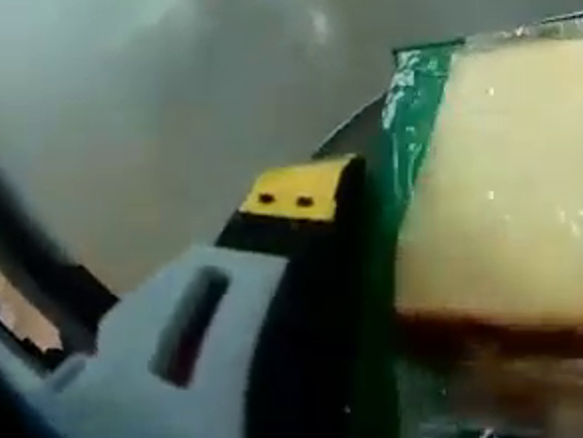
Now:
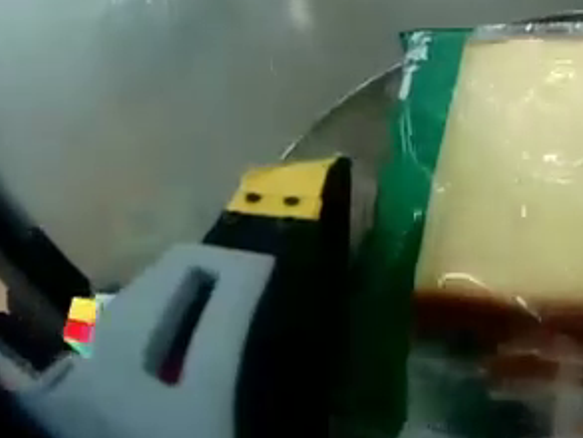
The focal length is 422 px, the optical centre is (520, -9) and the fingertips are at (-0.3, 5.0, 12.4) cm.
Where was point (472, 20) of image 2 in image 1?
[478, 27]
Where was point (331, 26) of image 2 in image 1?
[351, 36]
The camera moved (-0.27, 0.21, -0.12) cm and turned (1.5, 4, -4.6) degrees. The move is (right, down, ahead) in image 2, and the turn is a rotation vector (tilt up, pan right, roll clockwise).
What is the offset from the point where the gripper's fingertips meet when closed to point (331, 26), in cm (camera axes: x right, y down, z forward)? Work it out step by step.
Same point in image 1: (351, 36)
Lens distortion: too large to triangulate
Depth by eye ≈ 23.5 cm
Right of the camera ≈ -11.4 cm
Down from the camera ≈ 2.1 cm
From the fingertips = (right, down, depth) − fingertips = (-11.4, 2.1, 23.5) − (-0.3, 5.0, 12.4) = (-11.1, -2.9, 11.1) cm
If I closed now, would that point be between the fingertips? no
